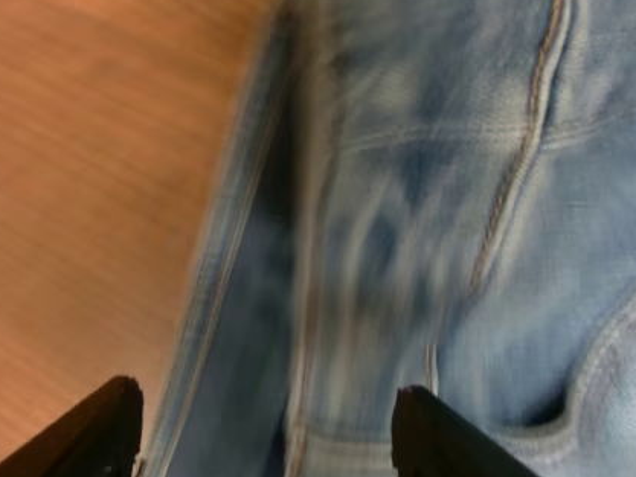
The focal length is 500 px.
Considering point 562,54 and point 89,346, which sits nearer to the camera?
point 562,54

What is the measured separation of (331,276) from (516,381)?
0.196 ft

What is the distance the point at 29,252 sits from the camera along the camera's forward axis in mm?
152

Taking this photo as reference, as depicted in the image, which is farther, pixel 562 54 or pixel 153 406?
pixel 153 406

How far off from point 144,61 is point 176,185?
37mm

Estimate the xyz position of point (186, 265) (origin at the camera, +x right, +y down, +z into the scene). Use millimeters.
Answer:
(-40, 8, 149)

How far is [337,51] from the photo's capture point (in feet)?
0.448

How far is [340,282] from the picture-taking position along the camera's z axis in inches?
5.76

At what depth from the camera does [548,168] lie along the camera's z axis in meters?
0.137

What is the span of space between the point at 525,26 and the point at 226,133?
84mm

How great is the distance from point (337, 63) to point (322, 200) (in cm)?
3.8

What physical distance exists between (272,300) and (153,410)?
0.055m

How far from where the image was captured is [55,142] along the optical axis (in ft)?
0.480

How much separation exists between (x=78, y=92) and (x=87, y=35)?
0.017 m

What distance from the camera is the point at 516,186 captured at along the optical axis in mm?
139

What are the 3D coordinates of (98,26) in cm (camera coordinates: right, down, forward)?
(-6.5, -6.3, 14.0)

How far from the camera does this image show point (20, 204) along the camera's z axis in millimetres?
150

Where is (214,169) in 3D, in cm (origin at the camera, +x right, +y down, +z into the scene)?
(-3.1, -2.0, 14.4)

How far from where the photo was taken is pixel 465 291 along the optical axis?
144mm

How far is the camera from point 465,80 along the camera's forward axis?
135 mm
